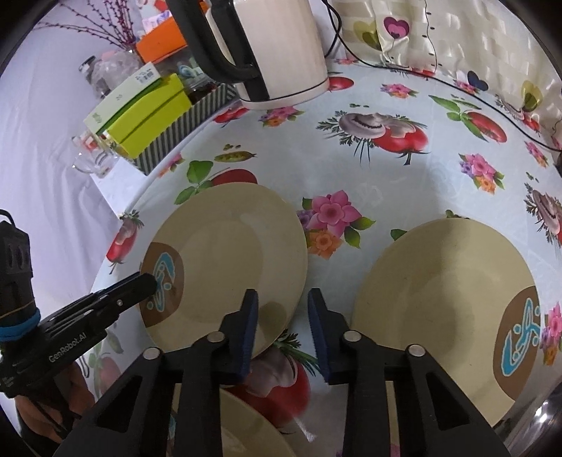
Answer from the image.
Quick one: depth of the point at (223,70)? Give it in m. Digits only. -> 0.175
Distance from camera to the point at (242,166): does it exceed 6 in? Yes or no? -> Yes
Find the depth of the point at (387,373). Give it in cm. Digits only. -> 6.2
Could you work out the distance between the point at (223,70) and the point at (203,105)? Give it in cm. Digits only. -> 14.7
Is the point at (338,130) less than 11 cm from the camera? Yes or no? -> No
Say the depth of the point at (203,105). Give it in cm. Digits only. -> 29.8
